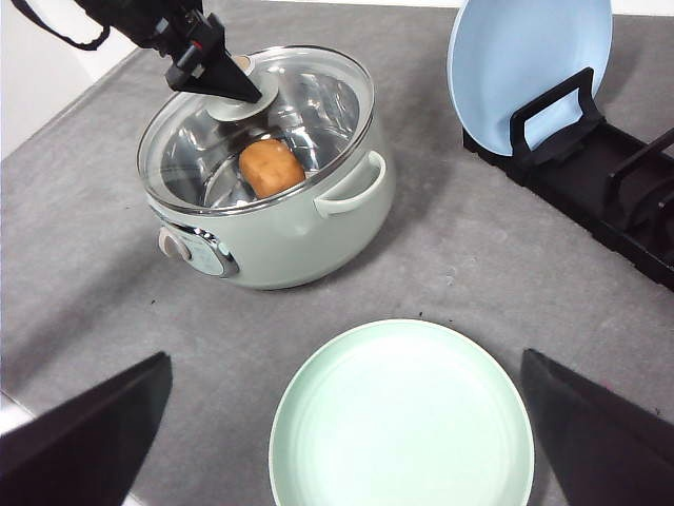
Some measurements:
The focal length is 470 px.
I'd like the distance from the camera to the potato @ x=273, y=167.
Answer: Around 18.8 inches.
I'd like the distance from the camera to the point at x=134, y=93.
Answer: Around 32.9 inches.
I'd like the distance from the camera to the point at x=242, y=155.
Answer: Around 20.0 inches.
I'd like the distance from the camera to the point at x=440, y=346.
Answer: Around 16.1 inches.
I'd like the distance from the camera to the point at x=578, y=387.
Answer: Around 3.5 inches.
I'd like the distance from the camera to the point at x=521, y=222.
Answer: Around 19.1 inches.
